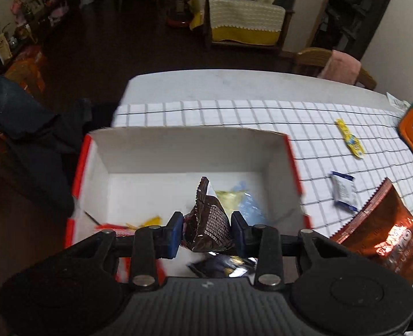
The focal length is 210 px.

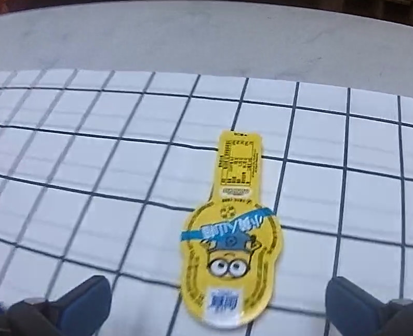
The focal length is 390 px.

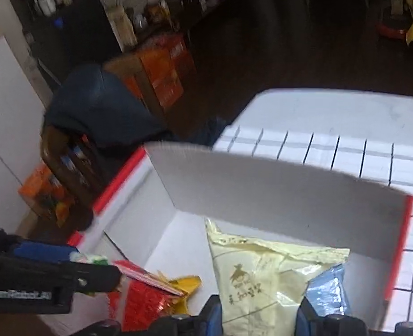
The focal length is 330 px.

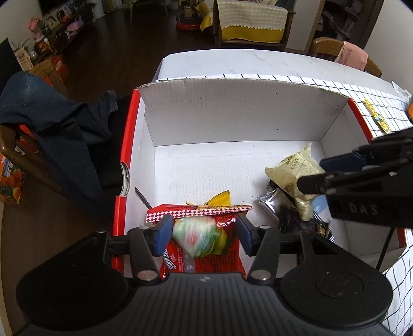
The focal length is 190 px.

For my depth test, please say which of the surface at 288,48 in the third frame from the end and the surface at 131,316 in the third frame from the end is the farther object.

surface at 288,48 in the third frame from the end

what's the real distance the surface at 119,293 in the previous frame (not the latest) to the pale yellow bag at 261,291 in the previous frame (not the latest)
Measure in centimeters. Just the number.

22.0

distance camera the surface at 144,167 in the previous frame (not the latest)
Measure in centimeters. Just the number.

35.9

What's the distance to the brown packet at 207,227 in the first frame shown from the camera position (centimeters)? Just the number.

13.1

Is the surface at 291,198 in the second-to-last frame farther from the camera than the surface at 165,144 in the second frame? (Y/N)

Y

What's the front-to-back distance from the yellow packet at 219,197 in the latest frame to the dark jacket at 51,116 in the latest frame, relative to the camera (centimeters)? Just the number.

20.8

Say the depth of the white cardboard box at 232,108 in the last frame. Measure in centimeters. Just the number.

21.9

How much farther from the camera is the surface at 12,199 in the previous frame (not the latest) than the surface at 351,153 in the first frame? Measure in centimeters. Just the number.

117.5

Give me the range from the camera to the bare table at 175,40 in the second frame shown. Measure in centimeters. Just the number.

32.7

